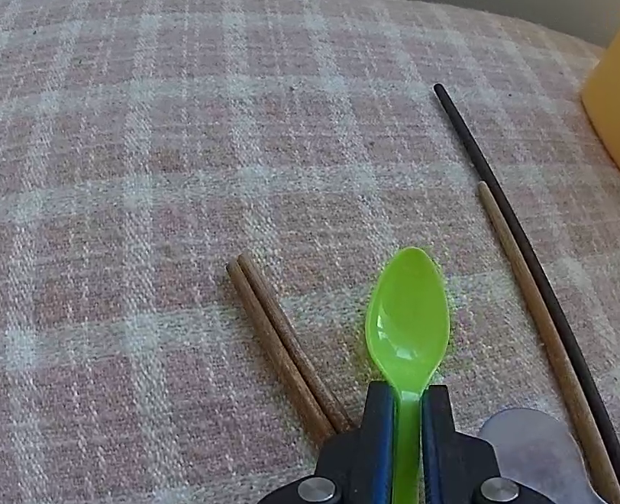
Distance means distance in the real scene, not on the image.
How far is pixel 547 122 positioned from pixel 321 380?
16.6 centimetres

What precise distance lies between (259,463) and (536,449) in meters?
0.078

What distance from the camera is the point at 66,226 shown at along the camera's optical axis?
12.9 cm

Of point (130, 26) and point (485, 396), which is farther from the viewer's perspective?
point (130, 26)

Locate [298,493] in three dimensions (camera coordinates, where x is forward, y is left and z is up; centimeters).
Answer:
(7.5, 0.3, -4.2)

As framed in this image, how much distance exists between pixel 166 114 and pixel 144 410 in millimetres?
98

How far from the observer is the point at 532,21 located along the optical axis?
0.337 metres

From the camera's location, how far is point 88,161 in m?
0.141

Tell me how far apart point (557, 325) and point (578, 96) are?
153 mm

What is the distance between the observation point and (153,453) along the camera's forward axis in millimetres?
104

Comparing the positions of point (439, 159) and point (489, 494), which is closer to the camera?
point (489, 494)

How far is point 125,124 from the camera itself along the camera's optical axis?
0.151m

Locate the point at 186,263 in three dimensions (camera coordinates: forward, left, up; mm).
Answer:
(131, 35, -3)

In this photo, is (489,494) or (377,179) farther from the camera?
(377,179)

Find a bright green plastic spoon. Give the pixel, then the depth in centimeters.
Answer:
[408,321], 11.7 centimeters

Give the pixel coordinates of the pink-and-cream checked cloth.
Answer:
[43,225]

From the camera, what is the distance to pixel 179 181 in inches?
5.65

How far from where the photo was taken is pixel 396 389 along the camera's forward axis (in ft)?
0.361

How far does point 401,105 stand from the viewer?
0.181 metres
